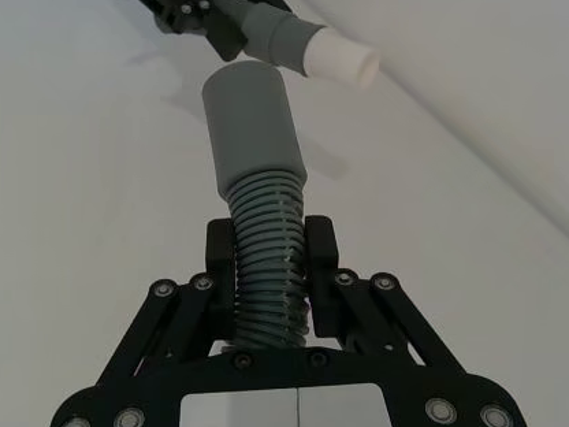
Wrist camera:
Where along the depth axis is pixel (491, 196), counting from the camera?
41.5 centimetres
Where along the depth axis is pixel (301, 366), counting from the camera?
11.9 centimetres
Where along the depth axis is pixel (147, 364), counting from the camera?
13.3 centimetres
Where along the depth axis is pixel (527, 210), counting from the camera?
41.2 centimetres
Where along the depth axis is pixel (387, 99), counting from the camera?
49.5 centimetres
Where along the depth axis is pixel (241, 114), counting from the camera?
16.9 centimetres
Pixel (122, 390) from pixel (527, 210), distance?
37.0 centimetres
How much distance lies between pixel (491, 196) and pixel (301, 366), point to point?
33.5 centimetres
